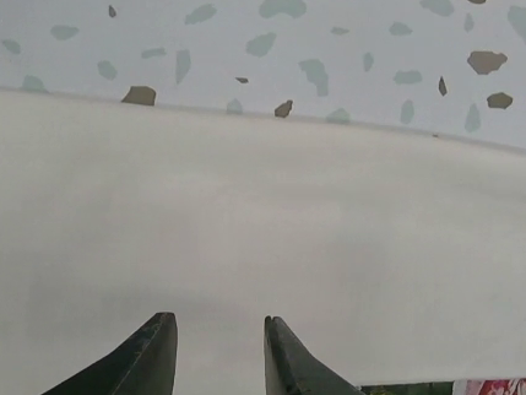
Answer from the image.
- Is the gripper going to be short of the white cloth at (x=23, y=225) even after moving 100 mm in the direction it points?
= Nope
- Where does the white cloth sit laterally compared with the fingertips (millimeters)?
= left: 88
